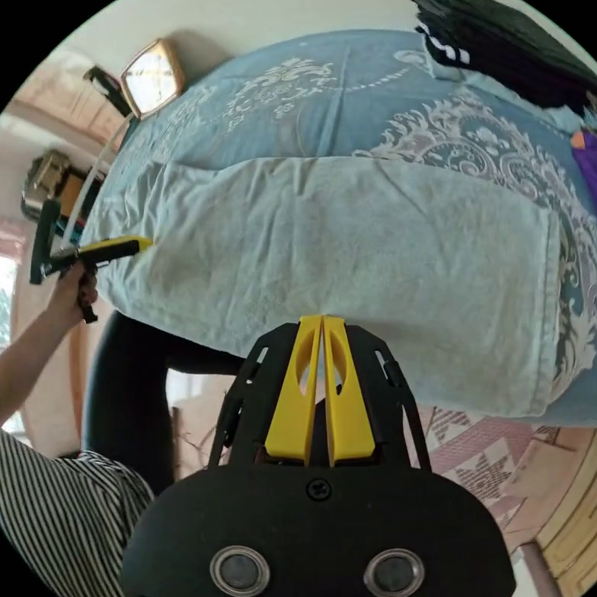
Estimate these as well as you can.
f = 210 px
What's the distance to the spot at pixel (330, 228) from the camera position (cm)? No need to be exact. Write numbers in words. -> twenty-four centimetres
Tell me the distance between the camera and the spot at pixel (249, 231). Give it in cm. No need to be exact. Write numbers in words. -> twenty-seven centimetres
Farther one, the spot at pixel (470, 192) or the spot at pixel (152, 459)? -> the spot at pixel (152, 459)
Depth estimate for the spot at pixel (351, 245), please. Give it in cm. No need to be exact. Write numbers in words. -> twenty-three centimetres
Estimate the distance between the camera and the spot at pixel (435, 157). Give it in cm. No need to be exact. Write numbers in words. -> twenty-one centimetres
Range to the spot at pixel (448, 180) (cm)? No need to be exact. Write numbers in words. -> twenty centimetres
